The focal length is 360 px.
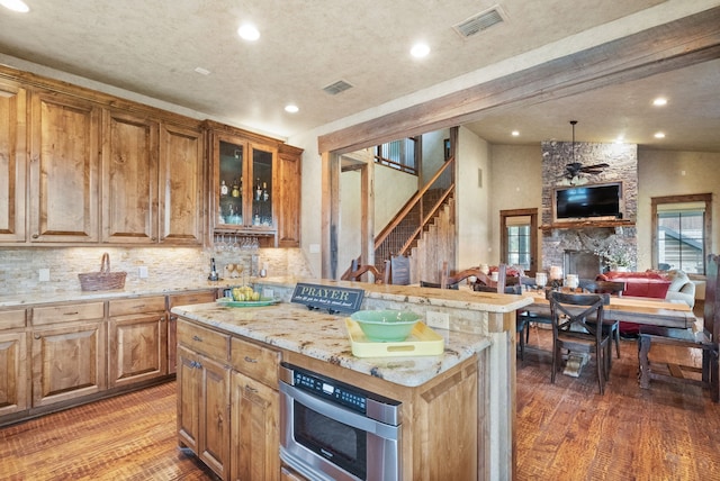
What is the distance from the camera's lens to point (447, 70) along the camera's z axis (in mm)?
3346

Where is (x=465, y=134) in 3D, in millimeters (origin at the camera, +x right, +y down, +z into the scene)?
(2504, -2530, 8602)

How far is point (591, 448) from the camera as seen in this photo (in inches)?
95.8

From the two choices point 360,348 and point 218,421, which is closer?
point 360,348

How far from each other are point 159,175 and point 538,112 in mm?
6197

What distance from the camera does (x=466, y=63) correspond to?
3.22 meters

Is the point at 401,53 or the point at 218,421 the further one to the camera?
the point at 401,53

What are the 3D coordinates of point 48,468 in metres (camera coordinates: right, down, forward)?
(-1.91, 1.40, 2.22)

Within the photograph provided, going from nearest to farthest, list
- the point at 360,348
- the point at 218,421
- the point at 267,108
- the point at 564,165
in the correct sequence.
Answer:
the point at 360,348 < the point at 218,421 < the point at 267,108 < the point at 564,165

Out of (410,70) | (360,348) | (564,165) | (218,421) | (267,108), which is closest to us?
(360,348)

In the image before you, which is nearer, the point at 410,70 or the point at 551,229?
the point at 410,70

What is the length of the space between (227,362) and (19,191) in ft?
8.18

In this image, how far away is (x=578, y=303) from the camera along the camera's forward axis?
3.43 m

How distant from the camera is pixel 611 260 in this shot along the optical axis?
8062mm

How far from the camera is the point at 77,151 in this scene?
10.5 feet

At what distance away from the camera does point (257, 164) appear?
15.0 ft

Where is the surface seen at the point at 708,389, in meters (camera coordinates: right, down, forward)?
(3.22, 1.38, 3.34)

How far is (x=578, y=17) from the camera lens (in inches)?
101

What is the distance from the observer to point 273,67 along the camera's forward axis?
10.9 feet

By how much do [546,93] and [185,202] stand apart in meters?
3.65

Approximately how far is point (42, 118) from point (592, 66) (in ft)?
14.4

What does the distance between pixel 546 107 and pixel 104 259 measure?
21.8 ft

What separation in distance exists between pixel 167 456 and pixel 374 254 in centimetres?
442
